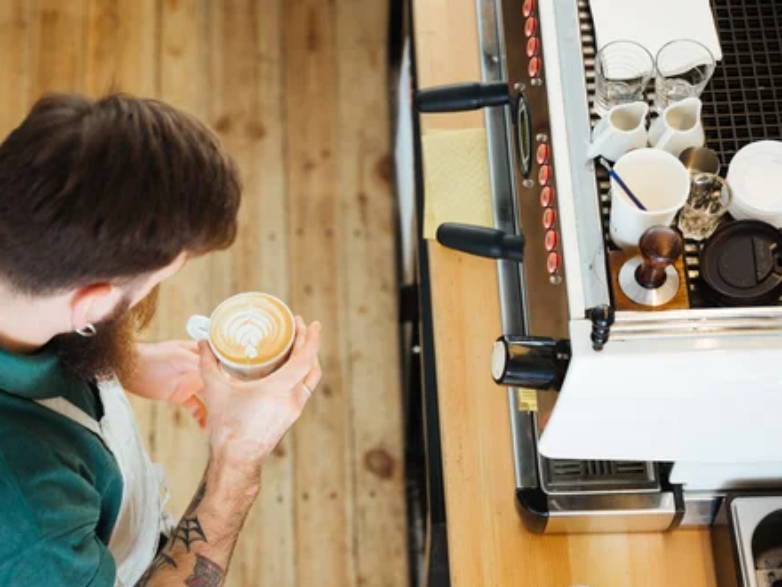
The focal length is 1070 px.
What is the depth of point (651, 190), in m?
1.281
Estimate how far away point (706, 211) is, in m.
1.295
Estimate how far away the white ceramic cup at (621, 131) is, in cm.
130.8
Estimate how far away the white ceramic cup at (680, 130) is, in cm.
130.8
